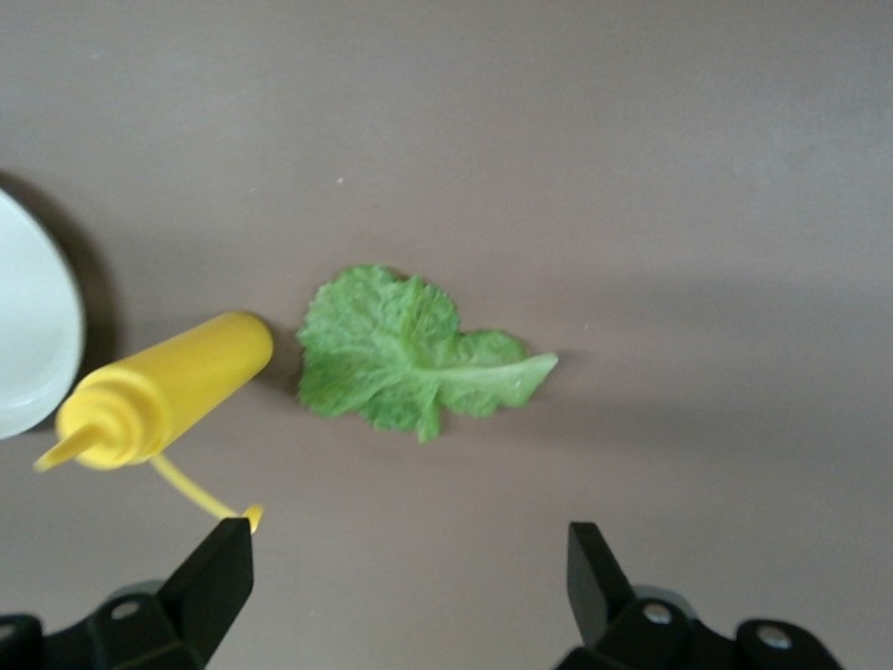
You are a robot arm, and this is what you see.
If the green lettuce leaf and the yellow squeeze bottle near column 141, row 401 were packed into a tray keeping their left-to-right order from the photo, which end would the green lettuce leaf go in, right or left? Answer: Right
Suppose the yellow squeeze bottle near column 141, row 401 and the green lettuce leaf were shifted, keeping their distances from the camera, so it looked straight through both. Which would be at the back, the green lettuce leaf or the yellow squeeze bottle near column 141, row 401? Answer: The green lettuce leaf
Suppose I rotate this shot 90° clockwise to make it portrait. Will the green lettuce leaf sit lower or higher in the frame than the yellow squeeze bottle near column 141, row 401? Answer: Lower
If both were identical tools, which would look smaller to this wrist camera, the yellow squeeze bottle near column 141, row 401 or the green lettuce leaf? Answer: The green lettuce leaf
